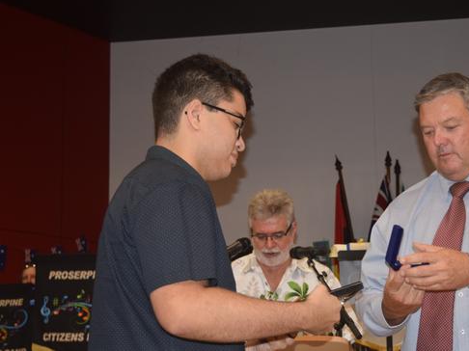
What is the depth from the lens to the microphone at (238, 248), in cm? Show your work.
Opposite edges: (227, 253), (251, 243)
Physical size parallel to the image plane ≈ 9.5 cm
Size in pixels = √((251 − 227)² + (253 − 243)²) = 26 px
Focal length ≈ 730 px
Depth = focal length × physical size / size in pixels = 730 × 9.5 / 26 = 266.7 cm
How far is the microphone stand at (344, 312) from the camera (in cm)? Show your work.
Opposite edges: (309, 257), (341, 334)
Physical size parallel to the image plane ≈ 29.8 cm
Size in pixels = √((341 − 309)² + (334 − 257)²) = 83 px
Depth = focal length × physical size / size in pixels = 730 × 29.8 / 83 = 262.1 cm
